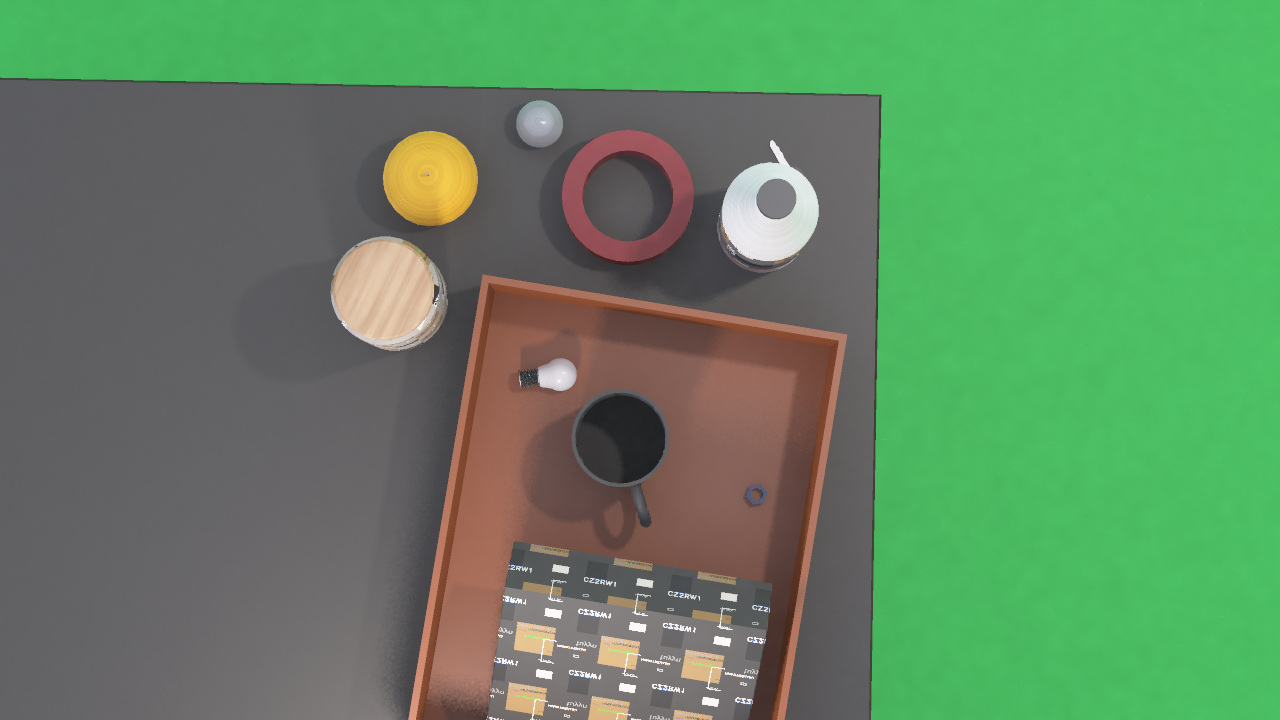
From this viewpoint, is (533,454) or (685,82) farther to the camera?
(685,82)

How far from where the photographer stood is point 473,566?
280.8 centimetres

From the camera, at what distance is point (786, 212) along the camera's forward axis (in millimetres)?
2520

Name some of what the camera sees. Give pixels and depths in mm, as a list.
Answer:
- ball (539, 124): 2785 mm
- jar (389, 293): 2666 mm

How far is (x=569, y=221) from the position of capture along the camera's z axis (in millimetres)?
2774

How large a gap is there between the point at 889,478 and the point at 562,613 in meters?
0.850

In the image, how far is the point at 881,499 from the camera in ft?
11.316

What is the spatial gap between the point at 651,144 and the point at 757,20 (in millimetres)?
721

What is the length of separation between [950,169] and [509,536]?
0.857 m

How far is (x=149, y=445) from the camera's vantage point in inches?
110.82

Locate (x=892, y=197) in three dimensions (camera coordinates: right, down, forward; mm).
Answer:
(263, -169, 3460)

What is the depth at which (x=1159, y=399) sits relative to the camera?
3.453m

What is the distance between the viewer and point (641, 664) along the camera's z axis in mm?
2692

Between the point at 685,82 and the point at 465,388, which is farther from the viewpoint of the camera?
the point at 685,82

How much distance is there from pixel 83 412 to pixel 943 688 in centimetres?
104.7

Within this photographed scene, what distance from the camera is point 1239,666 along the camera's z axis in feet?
11.296

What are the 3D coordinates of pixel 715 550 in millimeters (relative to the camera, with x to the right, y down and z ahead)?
(64, 161, 2809)

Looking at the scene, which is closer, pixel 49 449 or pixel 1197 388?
pixel 49 449
